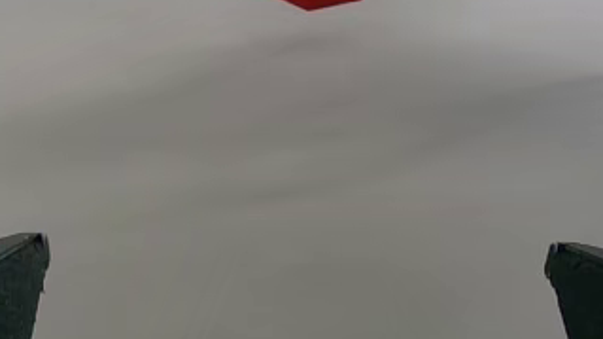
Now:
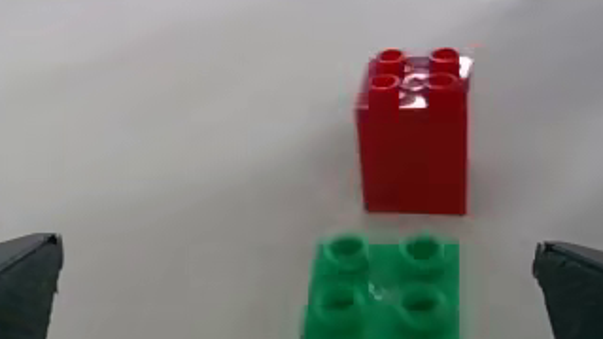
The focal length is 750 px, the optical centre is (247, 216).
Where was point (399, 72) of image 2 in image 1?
moved
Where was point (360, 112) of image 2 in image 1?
moved
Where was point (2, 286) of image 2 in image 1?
on the gripper
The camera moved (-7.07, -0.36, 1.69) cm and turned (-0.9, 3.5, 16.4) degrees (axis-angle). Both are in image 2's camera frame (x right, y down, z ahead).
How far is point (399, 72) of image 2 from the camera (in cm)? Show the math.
Same point in image 1: it moved, so can't triangulate
Estimated depth ≈ 23.7 cm
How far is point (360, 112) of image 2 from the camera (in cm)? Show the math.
Same point in image 1: it moved, so can't triangulate
Estimated depth ≈ 22.7 cm
